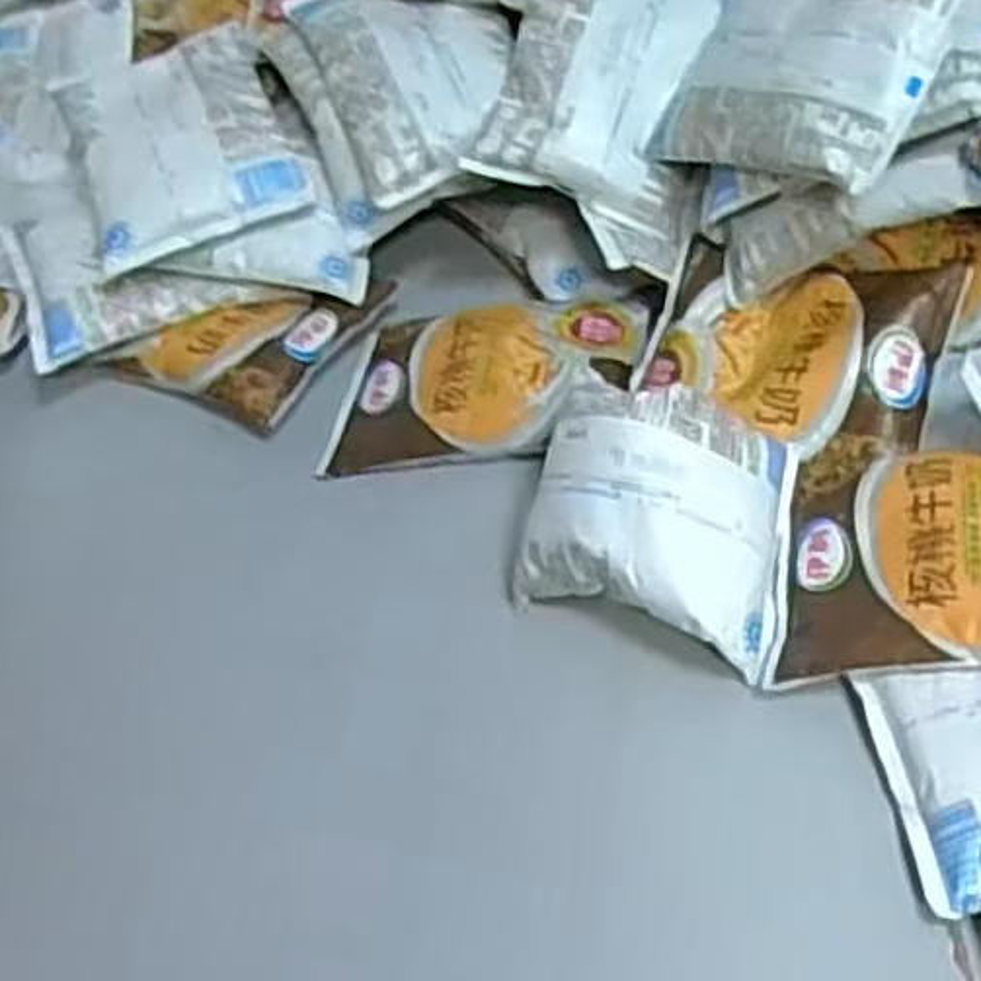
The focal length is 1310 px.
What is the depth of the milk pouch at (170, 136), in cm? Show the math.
Edge pixels: (93, 220), (307, 143)
Real span ≈ 10.7 cm
Span in the image = sqrt((307 - 93)^2 + (220 - 143)^2) = 227 px
Distance = focal length * real span / span in the image = 1310 * 10.7 / 227 = 61.7 cm
